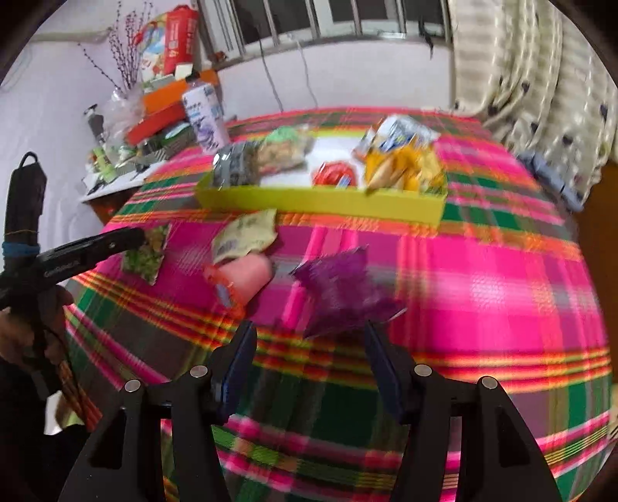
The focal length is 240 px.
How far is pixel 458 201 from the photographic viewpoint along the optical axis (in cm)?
21.6

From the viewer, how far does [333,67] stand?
1.879 ft

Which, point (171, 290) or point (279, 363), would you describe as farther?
point (171, 290)

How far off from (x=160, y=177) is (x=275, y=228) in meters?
0.39

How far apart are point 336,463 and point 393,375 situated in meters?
0.08

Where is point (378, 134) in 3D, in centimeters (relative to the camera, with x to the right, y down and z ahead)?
(7.9, -14.5, 23.3)

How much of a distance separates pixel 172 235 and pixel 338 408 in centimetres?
26.5

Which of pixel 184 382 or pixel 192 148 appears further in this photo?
pixel 192 148

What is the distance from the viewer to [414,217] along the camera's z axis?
19.7 centimetres

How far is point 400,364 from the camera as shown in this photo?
7.8 cm

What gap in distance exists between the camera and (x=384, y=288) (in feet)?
0.55

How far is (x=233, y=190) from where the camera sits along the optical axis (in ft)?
0.79

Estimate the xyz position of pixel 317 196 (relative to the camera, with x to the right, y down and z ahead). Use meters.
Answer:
(0.008, -0.061, 0.214)

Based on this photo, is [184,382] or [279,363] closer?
[184,382]

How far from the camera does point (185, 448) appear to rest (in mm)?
40

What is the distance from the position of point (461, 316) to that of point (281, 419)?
0.453ft

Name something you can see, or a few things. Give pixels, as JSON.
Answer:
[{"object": "purple packet", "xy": [340, 290]}]

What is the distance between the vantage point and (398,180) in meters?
0.19
